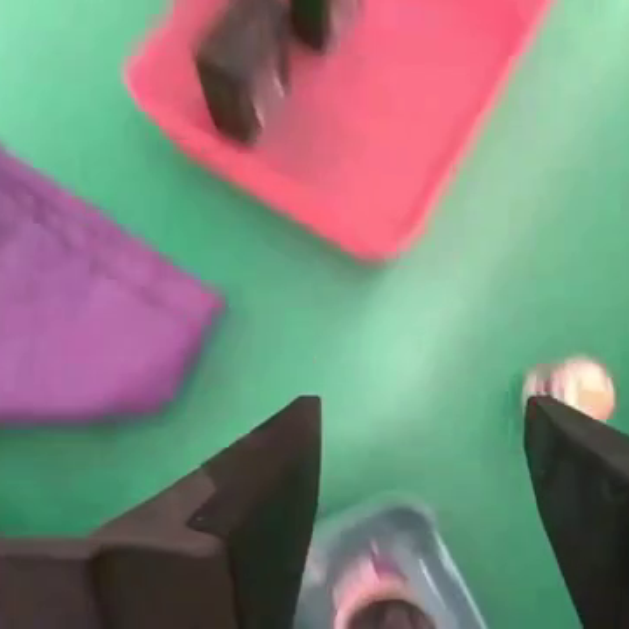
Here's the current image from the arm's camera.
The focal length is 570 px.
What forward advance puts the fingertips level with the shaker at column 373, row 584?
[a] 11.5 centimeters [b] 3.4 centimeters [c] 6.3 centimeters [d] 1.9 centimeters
a
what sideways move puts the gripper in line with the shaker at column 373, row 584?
Left by 1.1 centimeters
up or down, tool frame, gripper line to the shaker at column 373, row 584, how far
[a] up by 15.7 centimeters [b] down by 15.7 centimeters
b
